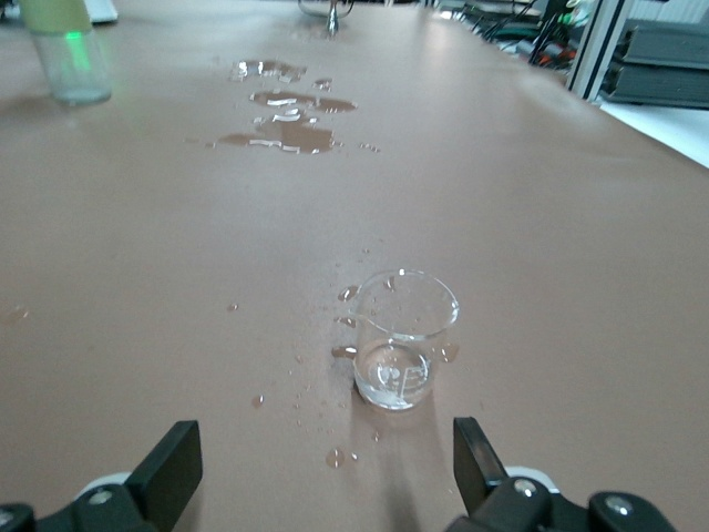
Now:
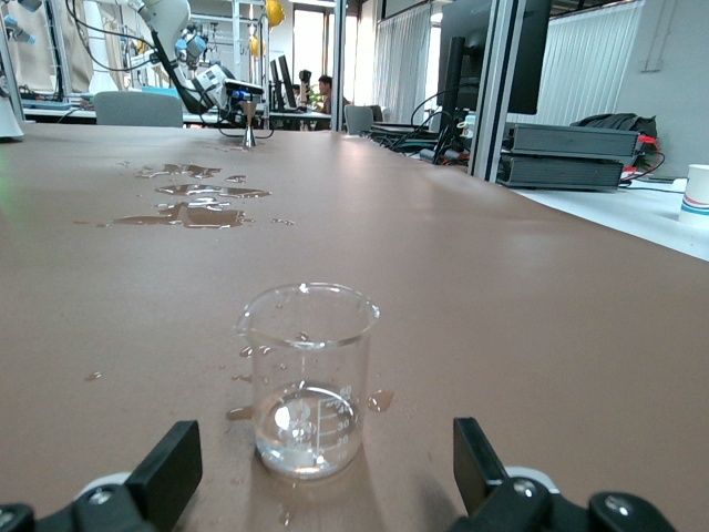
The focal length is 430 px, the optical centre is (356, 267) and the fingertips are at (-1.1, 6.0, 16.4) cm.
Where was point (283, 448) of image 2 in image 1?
[376, 390]
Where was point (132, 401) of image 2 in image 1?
[263, 332]
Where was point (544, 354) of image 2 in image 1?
[597, 323]
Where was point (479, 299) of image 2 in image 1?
[548, 257]
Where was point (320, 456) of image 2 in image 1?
[402, 399]
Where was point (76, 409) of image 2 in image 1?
[226, 335]
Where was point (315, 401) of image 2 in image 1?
[403, 368]
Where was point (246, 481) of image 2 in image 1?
[348, 405]
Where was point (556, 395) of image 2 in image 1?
[597, 365]
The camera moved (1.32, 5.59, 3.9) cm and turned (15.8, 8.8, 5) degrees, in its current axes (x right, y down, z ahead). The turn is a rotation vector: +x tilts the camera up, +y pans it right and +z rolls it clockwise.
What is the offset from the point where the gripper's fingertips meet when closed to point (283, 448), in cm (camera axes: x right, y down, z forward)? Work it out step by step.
Same point in image 1: (376, 390)
Lens distortion: small
With the camera's turn undone = (376, 390) rotated by (-15.8, -8.8, -5) degrees = (325, 534)
Parallax in y = 534 - 448 = 86 px
Pixels from centre = 534 - 267 = 267 px
Depth = (focal length · move down - pixels from centre · move ahead) / parallax = (430 · 5.59 - 267 · 3.9) / 86 = (2403.7 - 1041.3) / 86 = 1362.4 / 86 = 15.8 cm
Right of the camera = (x - centre x) · depth / focal length = (283 - 356) · 15.8 / 430 = -2.7 cm
Down from the camera = (y - centre y) · depth / focal length = (448 - 267) · 15.8 / 430 = 6.7 cm
From the fingertips = (right, down, depth) - fingertips = (-2.7, 6.7, 15.8) - (-1.1, 6.0, 16.4) = (-1.6, 0.7, -0.6) cm
Between the fingers? yes
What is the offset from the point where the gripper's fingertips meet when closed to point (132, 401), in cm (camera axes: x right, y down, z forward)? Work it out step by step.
Same point in image 1: (263, 332)
Lens distortion: small
With the camera's turn undone = (263, 332) rotated by (-15.8, -8.8, -5) degrees = (191, 481)
Parallax in y = 481 - 401 = 80 px
Pixels from centre = 481 - 267 = 214 px
Depth = (focal length · move down - pixels from centre · move ahead) / parallax = (430 · 5.59 - 214 · 3.9) / 80 = (2403.7 - 834.6) / 80 = 1569.1 / 80 = 19.6 cm
Right of the camera = (x - centre x) · depth / focal length = (132 - 356) · 19.6 / 430 = -10.2 cm
Down from the camera = (y - centre y) · depth / focal length = (401 - 267) · 19.6 / 430 = 6.1 cm
From the fingertips = (right, down, depth) - fingertips = (-10.2, 6.1, 19.6) - (-1.1, 6.0, 16.4) = (-9.1, 0.1, 3.2) cm
Between the fingers? no
